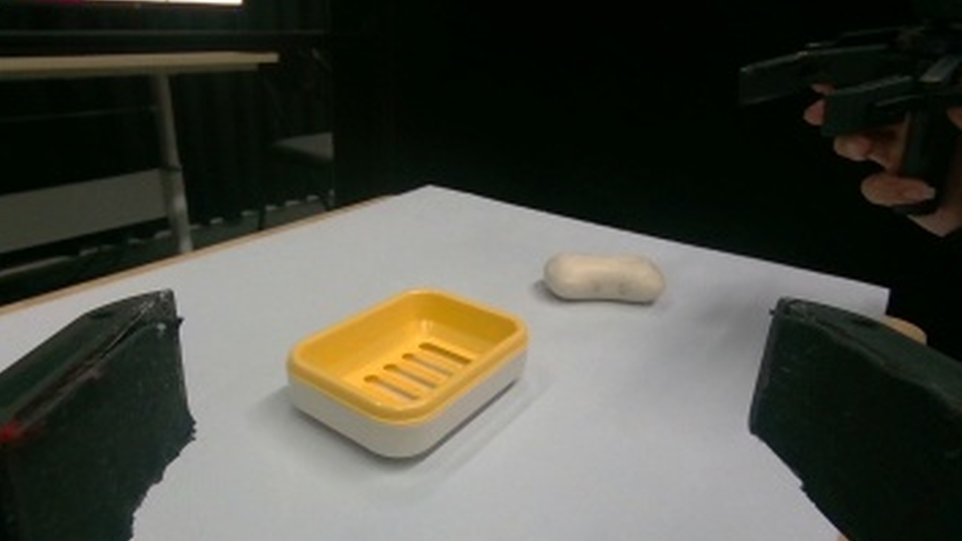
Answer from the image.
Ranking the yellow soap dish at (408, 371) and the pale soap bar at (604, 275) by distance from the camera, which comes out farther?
That would be the pale soap bar.
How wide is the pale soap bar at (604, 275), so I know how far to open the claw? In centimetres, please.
It's about 3.5 cm across.
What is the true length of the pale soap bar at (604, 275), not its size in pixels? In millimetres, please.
I make the pale soap bar at (604, 275) about 94 mm.
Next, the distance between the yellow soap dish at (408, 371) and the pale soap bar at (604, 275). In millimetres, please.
The distance is about 199 mm.
